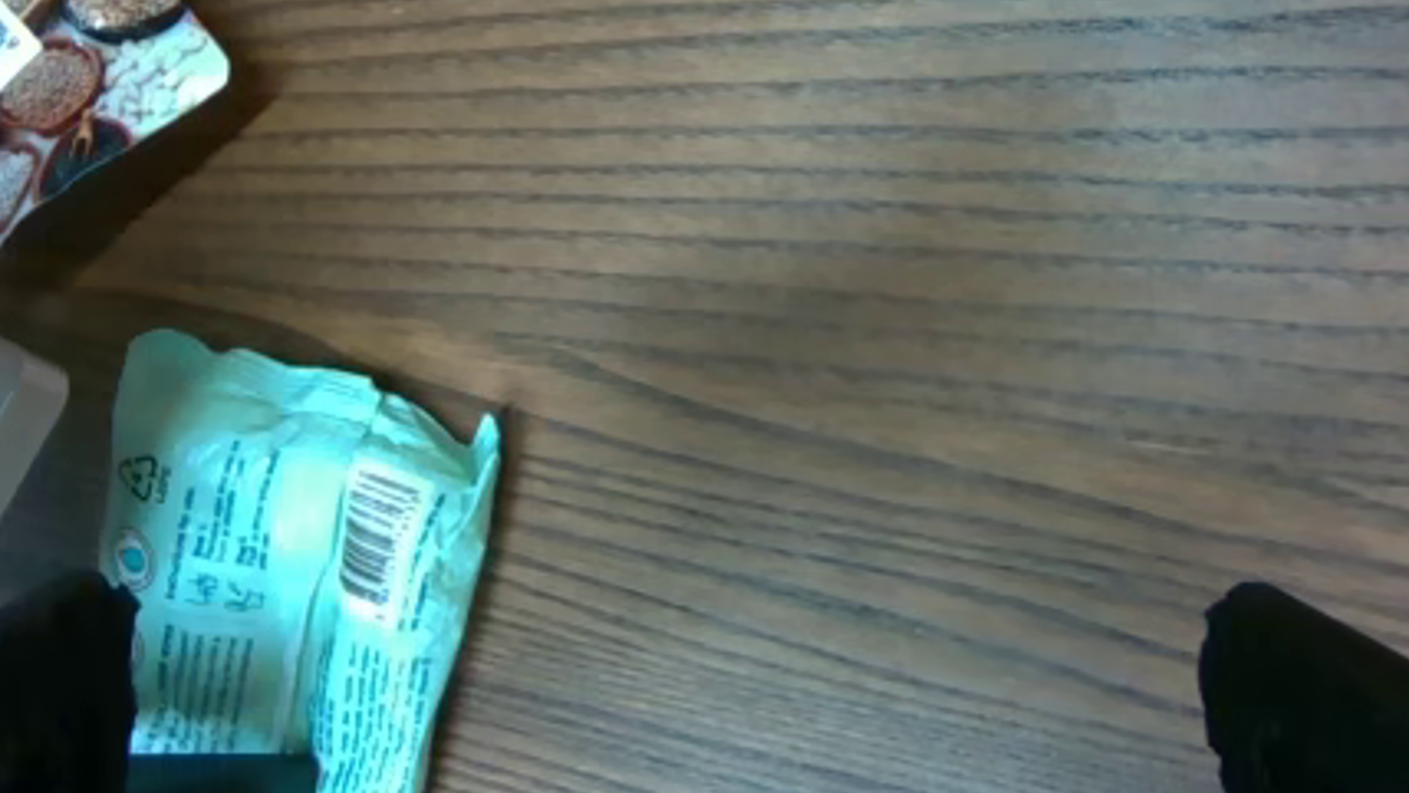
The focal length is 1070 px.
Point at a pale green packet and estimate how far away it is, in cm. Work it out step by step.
Location: (297, 511)
Endpoints: (104, 552), (460, 636)
Apparent span = sqrt((460 - 104)^2 + (636 - 552)^2) = 366 px
Physical span: about 7.6 cm
Depth = focal length * physical span / apparent span = 1070 * 7.6 / 366 = 22.2 cm
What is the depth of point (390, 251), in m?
0.222
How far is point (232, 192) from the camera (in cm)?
23.2
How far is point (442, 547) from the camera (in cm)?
20.4
